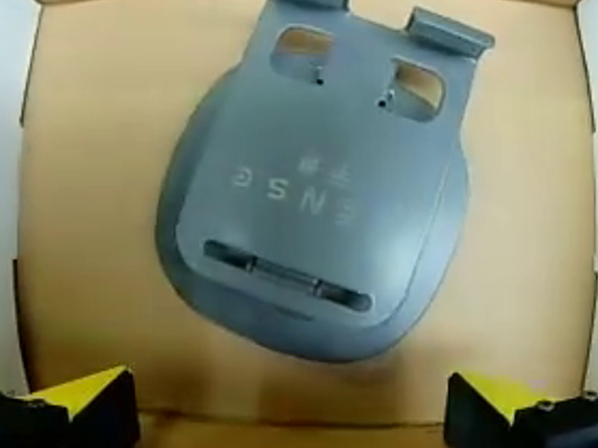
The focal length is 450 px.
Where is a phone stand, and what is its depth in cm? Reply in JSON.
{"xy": [320, 219], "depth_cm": 10.4}
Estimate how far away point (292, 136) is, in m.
0.105
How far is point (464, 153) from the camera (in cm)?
12.0
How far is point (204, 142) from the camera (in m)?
0.108
